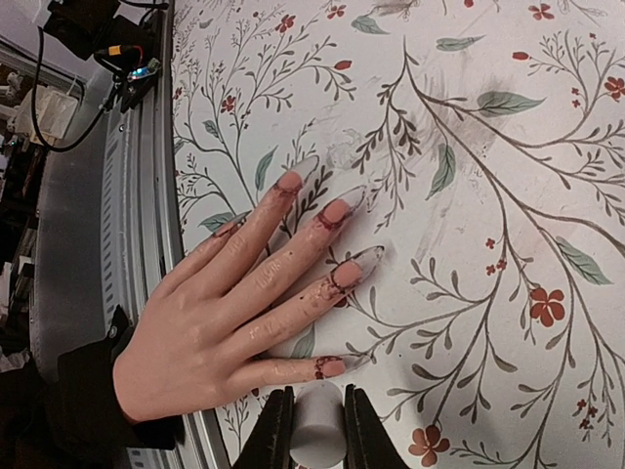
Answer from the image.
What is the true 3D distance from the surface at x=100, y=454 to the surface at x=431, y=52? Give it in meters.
0.405 meters

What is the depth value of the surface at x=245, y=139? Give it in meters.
0.210 meters

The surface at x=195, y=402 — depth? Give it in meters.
0.155 meters

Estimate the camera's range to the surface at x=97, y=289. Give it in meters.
0.292 meters

